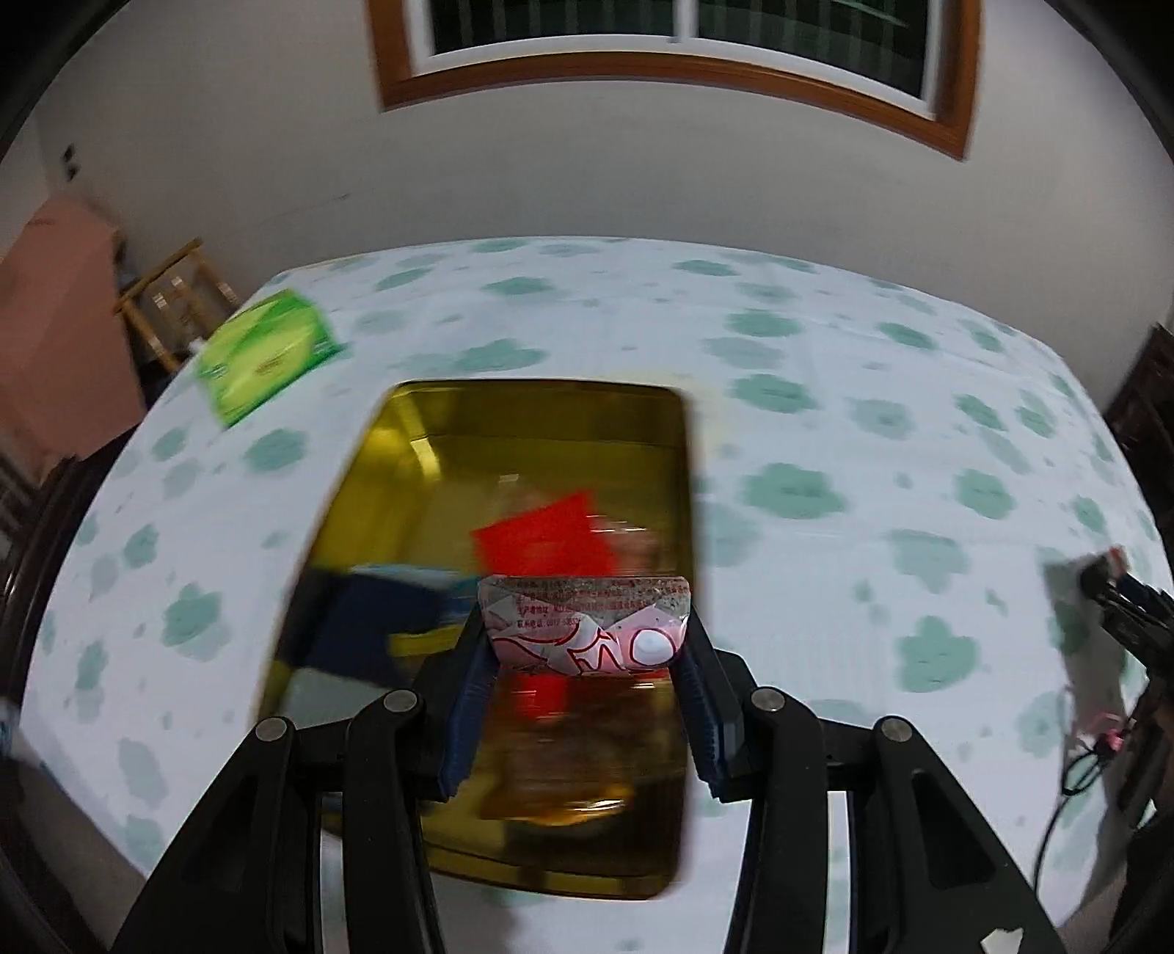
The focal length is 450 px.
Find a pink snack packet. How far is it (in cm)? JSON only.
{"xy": [548, 624], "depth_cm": 10.2}
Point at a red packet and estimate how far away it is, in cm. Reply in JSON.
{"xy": [548, 541], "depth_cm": 19.2}
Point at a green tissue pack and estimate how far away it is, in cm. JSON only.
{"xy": [266, 346], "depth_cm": 31.1}
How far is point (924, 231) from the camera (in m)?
0.824
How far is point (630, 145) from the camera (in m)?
0.844
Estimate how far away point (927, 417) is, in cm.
29.7
